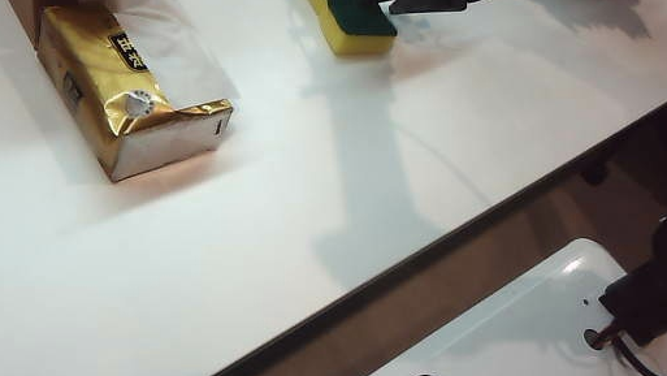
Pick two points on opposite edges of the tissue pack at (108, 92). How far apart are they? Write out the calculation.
Real size: about 15.1 cm
Endpoints: (39, 40), (190, 155)
Size in pixels = sqrt((190 - 39)^2 + (155 - 40)^2) = 190 px
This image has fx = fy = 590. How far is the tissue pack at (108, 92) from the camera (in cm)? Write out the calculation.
Depth = focal length * real size / size in pixels = 590 * 15.1 / 190 = 46.9 cm
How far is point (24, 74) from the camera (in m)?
0.489
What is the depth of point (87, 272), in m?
0.417
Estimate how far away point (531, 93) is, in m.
0.709
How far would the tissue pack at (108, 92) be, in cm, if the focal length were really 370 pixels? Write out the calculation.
Depth = focal length * real size / size in pixels = 370 * 15.1 / 190 = 29.4 cm
